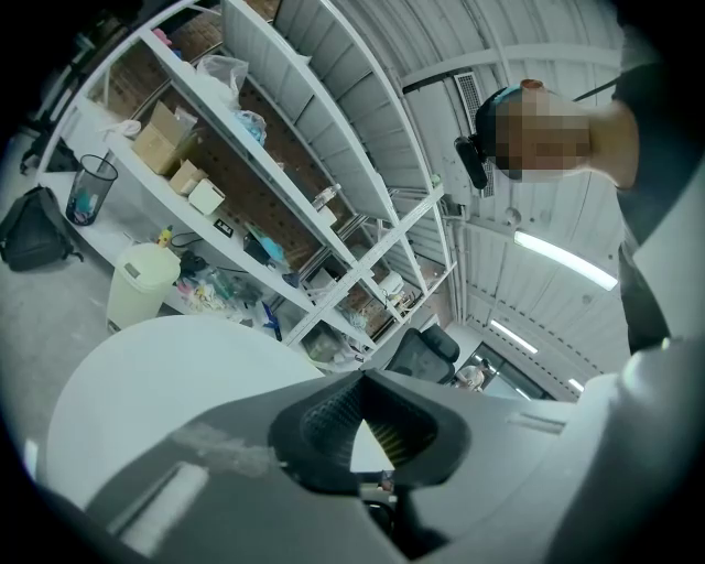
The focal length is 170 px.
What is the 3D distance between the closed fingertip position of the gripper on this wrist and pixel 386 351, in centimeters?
222.0

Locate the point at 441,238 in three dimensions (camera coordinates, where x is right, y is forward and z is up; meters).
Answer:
(0.782, 1.427, 0.442)

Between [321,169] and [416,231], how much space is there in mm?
1131

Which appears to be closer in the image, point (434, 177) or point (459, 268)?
point (434, 177)

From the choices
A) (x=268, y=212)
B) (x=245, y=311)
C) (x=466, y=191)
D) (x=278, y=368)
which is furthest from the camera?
(x=466, y=191)

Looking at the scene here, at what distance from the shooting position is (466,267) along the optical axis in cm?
287.3

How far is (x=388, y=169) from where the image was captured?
1.237 meters

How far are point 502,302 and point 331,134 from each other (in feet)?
12.099

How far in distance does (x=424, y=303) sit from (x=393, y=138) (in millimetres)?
2674

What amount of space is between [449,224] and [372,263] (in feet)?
5.123

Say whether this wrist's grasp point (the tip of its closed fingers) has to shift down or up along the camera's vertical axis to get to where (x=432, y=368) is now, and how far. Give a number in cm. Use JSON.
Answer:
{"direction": "down", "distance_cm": 54.9}

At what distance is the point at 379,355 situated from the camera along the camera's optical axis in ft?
6.987

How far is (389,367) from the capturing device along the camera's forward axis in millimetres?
1041

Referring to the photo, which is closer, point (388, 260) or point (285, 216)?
point (285, 216)

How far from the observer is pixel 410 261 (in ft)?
4.455

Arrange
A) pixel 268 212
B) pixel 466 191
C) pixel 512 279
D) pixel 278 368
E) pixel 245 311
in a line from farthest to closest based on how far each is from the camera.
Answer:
pixel 512 279, pixel 466 191, pixel 268 212, pixel 245 311, pixel 278 368

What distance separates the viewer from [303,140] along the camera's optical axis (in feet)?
3.137

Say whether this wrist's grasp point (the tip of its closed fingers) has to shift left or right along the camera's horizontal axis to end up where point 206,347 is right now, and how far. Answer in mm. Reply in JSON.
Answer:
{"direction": "left", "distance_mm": 229}

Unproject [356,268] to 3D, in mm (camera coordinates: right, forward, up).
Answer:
(-6, 1064, 112)

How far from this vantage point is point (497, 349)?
3554 millimetres

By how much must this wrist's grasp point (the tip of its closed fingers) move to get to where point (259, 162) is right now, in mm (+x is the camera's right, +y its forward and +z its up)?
(-421, 437, 575)

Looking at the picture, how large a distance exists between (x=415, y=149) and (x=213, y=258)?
5.057ft

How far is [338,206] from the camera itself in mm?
1408

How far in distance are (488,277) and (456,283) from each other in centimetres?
60.2

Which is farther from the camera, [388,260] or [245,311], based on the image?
[388,260]

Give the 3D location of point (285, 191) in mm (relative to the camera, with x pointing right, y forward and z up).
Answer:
(-321, 654, 425)

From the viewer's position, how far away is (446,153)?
125.8 cm
